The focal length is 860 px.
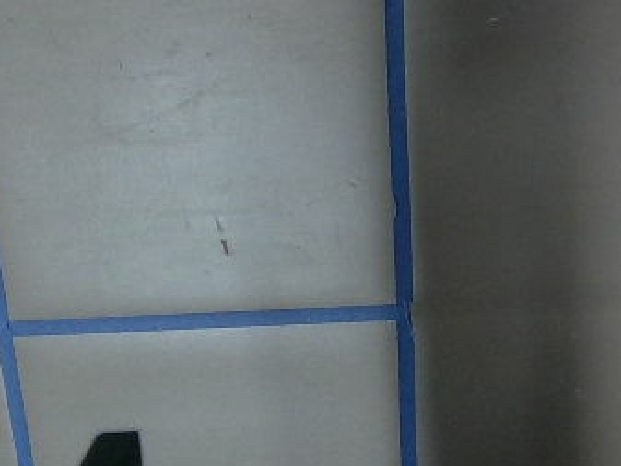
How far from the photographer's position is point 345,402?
0.53m

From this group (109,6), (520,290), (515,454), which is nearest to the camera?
(109,6)

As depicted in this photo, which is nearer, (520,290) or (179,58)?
(179,58)

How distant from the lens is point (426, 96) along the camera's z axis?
0.46 meters

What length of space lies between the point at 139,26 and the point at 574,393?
0.33 meters

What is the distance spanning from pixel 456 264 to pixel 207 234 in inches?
5.62

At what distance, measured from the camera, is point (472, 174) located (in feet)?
1.56

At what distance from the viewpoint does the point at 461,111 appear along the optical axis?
46.3 cm

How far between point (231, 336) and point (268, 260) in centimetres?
5.3

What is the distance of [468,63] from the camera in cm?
45.4

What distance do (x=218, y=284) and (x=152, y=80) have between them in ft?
0.41

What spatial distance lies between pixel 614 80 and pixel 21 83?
12.65 inches

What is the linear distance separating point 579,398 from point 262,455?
7.65 inches

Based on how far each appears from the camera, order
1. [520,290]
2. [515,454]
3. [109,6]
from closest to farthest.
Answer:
[109,6], [520,290], [515,454]

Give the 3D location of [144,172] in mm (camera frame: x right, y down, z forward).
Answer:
(-93, -34, 484)

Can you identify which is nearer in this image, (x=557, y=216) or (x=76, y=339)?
(x=557, y=216)

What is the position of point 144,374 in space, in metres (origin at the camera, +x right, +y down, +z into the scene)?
(-0.100, 0.085, 0.527)

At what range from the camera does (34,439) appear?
1.793 ft

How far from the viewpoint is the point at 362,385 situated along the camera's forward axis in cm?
52.2

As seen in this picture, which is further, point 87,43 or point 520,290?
point 520,290

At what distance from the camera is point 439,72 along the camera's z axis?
457 mm

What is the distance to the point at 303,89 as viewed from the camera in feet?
1.52

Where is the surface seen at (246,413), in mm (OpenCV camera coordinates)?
(-39, 109, 532)
